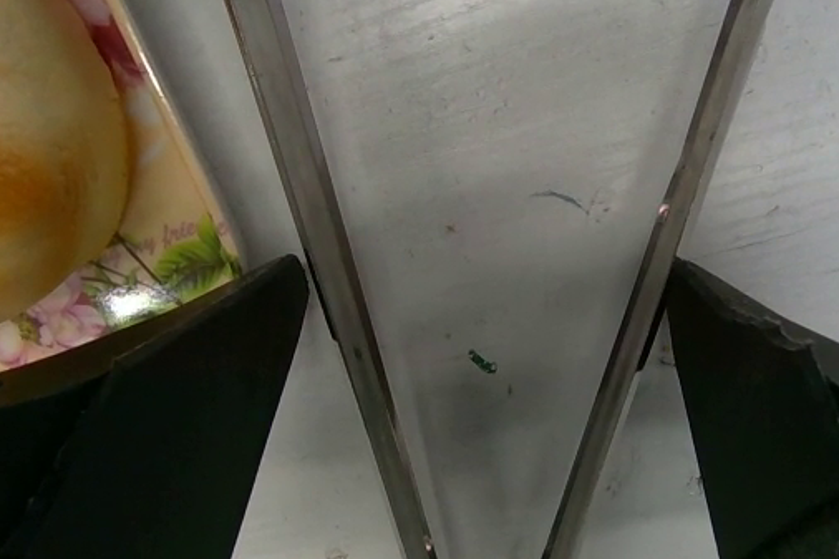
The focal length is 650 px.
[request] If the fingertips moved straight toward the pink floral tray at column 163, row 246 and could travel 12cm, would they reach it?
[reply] Yes
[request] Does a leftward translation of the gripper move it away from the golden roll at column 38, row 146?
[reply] No
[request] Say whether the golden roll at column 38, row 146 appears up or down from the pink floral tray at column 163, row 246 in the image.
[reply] Up
